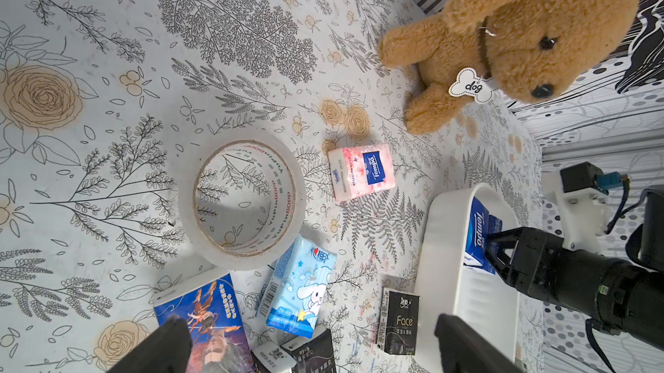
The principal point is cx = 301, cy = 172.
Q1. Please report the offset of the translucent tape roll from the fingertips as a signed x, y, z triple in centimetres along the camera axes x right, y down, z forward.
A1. (-5.6, -5.8, 14.9)

